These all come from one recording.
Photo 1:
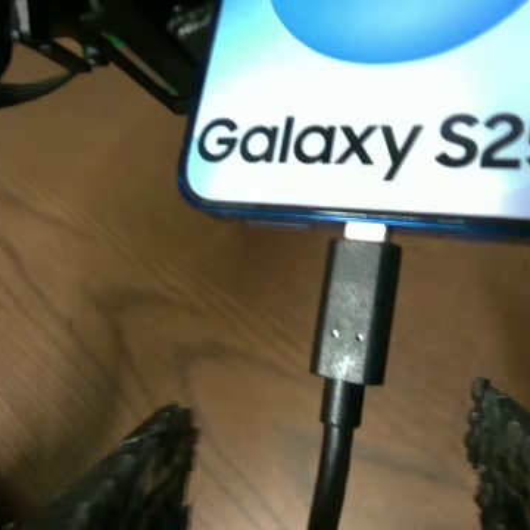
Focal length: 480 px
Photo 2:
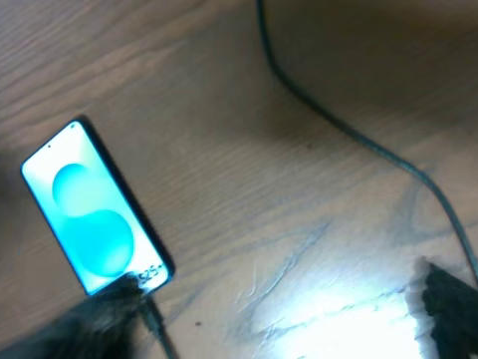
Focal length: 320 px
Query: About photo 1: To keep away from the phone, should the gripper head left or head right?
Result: left
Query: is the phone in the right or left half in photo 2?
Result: left
